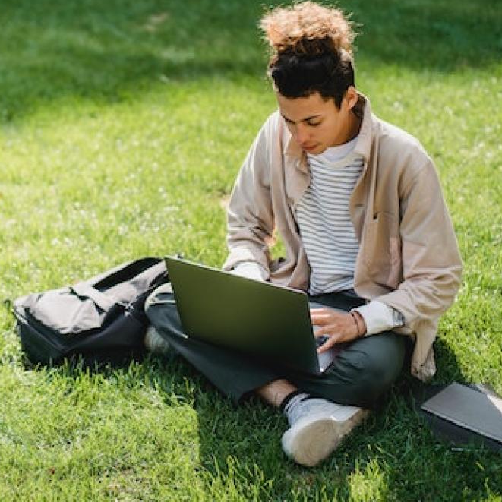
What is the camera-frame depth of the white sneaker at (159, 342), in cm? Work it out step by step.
Opposite edges: (147, 328), (170, 353)
Real size parallel to the image plane: about 13.7 cm
Apparent size = sqrt((170 - 147)^2 + (353 - 328)^2) = 34 px
Focal length: about 770 px
Depth = focal length * real size / apparent size = 770 * 13.7 / 34 = 310.3 cm
